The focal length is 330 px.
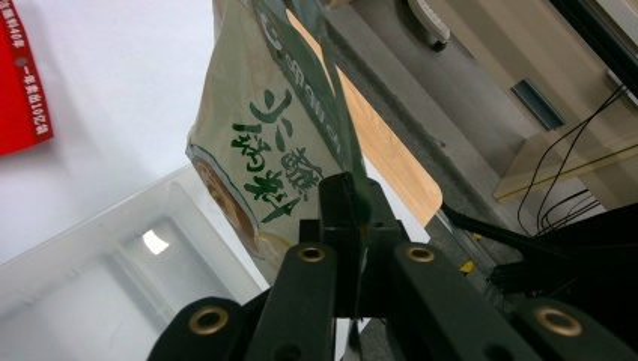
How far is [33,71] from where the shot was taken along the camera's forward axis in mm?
253

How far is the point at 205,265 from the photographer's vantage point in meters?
0.27

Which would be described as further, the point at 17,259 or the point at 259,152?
the point at 17,259

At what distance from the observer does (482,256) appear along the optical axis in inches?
49.45

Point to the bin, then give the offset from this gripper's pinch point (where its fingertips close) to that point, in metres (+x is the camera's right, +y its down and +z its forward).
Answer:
[92, 277], offset (-0.172, 0.064, 0.121)

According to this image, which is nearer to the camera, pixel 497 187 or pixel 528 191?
pixel 528 191

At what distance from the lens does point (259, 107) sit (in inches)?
5.08

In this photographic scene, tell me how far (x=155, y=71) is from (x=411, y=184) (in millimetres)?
326

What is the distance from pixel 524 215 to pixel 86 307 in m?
1.61

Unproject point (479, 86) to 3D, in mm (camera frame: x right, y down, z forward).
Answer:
(871, -507, 1761)

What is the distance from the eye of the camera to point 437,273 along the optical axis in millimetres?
64

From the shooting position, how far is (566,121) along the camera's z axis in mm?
1121

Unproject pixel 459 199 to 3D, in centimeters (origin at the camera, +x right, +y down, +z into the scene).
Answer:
(58.3, 8.0, 134.5)

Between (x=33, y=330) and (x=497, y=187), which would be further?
(x=497, y=187)

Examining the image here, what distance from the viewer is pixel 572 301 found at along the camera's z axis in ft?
3.21

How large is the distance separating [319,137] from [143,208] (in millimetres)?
188

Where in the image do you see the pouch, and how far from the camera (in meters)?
(273,143), 0.133 meters

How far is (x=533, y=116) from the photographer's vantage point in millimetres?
1188

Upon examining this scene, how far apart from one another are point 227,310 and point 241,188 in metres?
0.12
